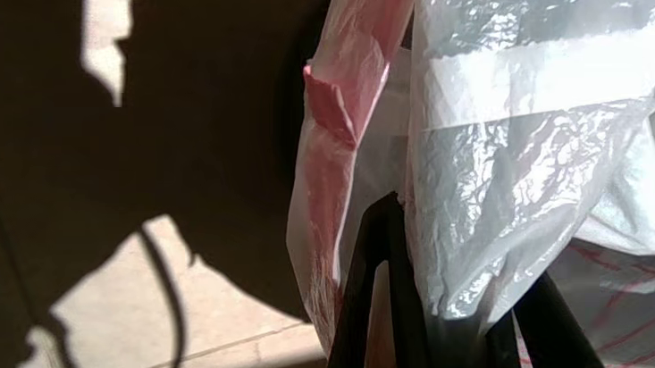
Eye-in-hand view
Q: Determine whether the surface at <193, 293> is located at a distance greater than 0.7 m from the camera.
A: no
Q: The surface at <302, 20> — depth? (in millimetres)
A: 360 mm
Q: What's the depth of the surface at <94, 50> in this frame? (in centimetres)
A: 33.5 cm
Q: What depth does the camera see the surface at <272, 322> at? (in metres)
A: 0.385 m
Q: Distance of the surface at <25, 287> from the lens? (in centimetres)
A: 34.3 cm
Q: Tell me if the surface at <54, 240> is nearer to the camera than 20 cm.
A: no
